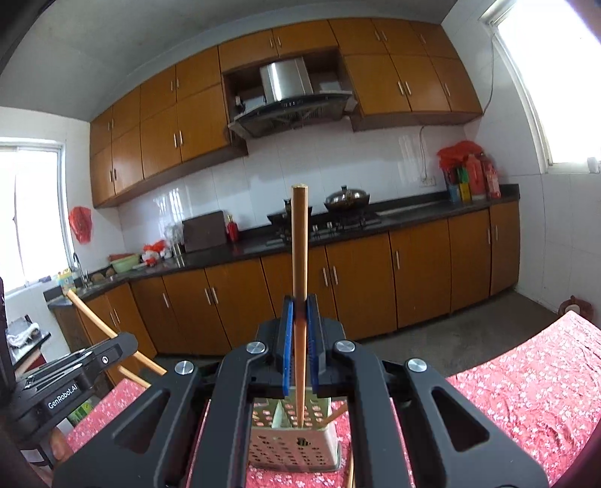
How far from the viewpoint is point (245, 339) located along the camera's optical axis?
1436 mm

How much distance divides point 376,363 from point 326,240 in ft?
4.016

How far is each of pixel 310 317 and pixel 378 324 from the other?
143.7 centimetres

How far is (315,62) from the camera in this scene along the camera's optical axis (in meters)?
1.428

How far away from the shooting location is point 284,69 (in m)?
1.341

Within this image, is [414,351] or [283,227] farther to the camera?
[283,227]

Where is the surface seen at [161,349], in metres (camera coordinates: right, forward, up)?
(-1.160, 1.542, -0.880)

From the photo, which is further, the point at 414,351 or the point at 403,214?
the point at 403,214

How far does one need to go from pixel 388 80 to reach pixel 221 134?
1.250 meters

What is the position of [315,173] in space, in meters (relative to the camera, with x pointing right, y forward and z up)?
(0.119, 1.768, 0.551)

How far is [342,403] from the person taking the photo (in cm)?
33.5

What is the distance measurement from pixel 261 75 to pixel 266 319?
1737mm

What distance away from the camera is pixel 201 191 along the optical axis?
186.3 centimetres

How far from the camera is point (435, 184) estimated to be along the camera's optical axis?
5.571ft

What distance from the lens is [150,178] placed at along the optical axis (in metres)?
1.512

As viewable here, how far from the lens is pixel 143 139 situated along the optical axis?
4.729 ft

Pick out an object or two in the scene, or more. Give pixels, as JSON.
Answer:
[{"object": "red flowery cloth", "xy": [526, 379]}]

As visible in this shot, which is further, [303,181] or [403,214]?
[303,181]
